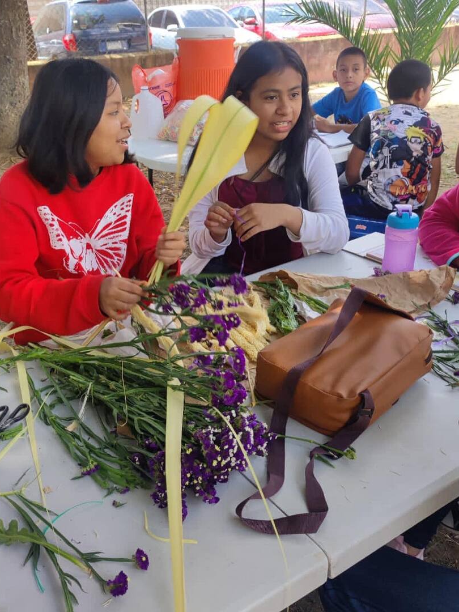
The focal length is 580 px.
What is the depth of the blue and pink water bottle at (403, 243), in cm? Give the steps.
Edge pixels: (404, 204), (397, 273)
True size ≈ 21.8 cm
Size in pixels = √((404 - 397)² + (273 - 204)²) = 69 px
Distance from the camera = focal length · true size / size in pixels = 580 · 21.8 / 69 = 183.2 cm
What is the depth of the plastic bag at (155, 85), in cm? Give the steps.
Edge pixels: (164, 65), (164, 115)
True size ≈ 31.2 cm
Size in pixels = 115 - 65 = 50 px
Distance from the camera = focal length · true size / size in pixels = 580 · 31.2 / 50 = 361.9 cm
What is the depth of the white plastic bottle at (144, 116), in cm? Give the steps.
Edge pixels: (145, 86), (145, 139)
True size ≈ 33.8 cm
Size in pixels = 139 - 86 = 53 px
Distance from the camera = focal length · true size / size in pixels = 580 · 33.8 / 53 = 369.9 cm
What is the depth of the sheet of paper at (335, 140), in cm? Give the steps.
Edge pixels: (318, 136), (350, 134)
True size ≈ 22.7 cm
Size in pixels = √((350 - 318)² + (136 - 134)²) = 32 px
Distance from the camera = focal length · true size / size in pixels = 580 · 22.7 / 32 = 411.4 cm
